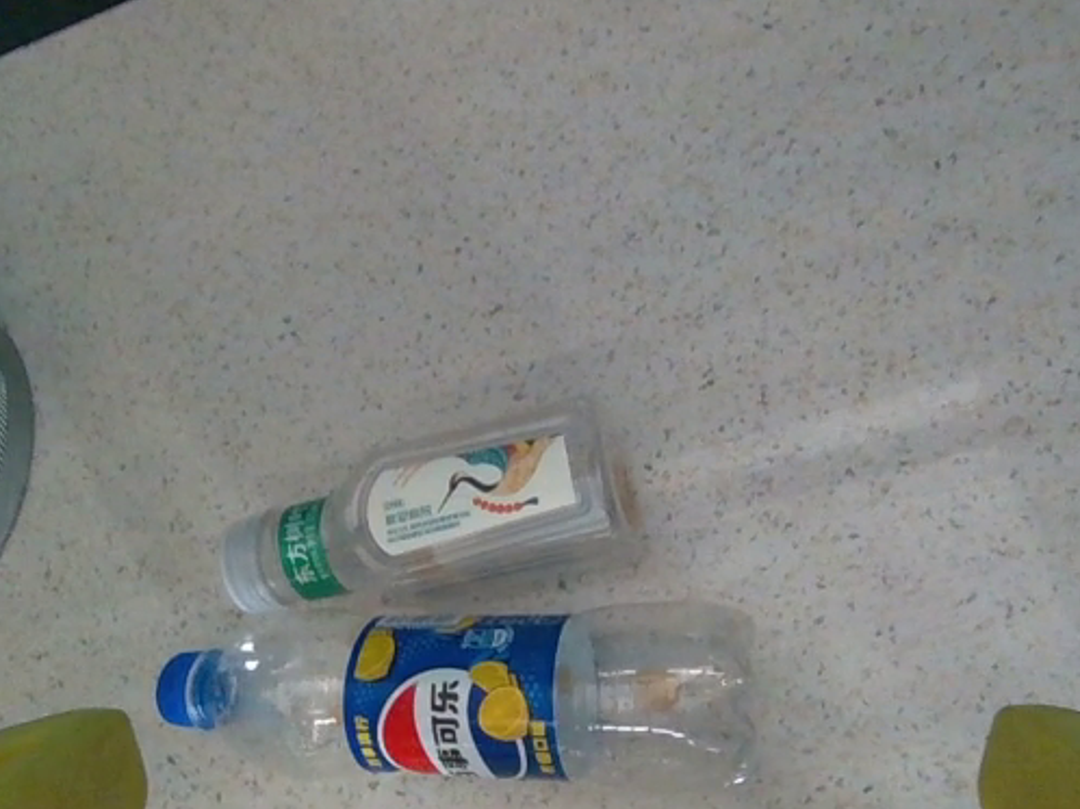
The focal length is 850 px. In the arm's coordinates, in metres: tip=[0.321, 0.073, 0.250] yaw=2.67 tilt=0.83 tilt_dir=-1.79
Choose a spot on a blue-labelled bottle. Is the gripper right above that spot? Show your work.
Blue-labelled bottle: pixel (632, 692)
Where the gripper would land: (727, 738)
Gap right in the image: about -0.034 m
Gap up in the image: about 0.016 m
Image right, in the arm's axes = (cos(yaw), sin(yaw)) = (cos(2.67), sin(2.67)) = (-0.891, 0.454)
Image up, in the arm's axes = (-sin(yaw), cos(yaw)) = (-0.454, -0.891)
Move = gap right * image right + gap up * image up = -0.034 * (-0.891, 0.454) + 0.016 * (-0.454, -0.891) = (0.023, -0.030) m
Goal = tip + move = (0.321, 0.073) + (0.023, -0.030) = (0.344, 0.043) m
Distance to move = sqrt(0.023^2 + (-0.030)^2) = 0.038 m
Lined up (within 0.02 m)? 0.038 >= 0.02, so no
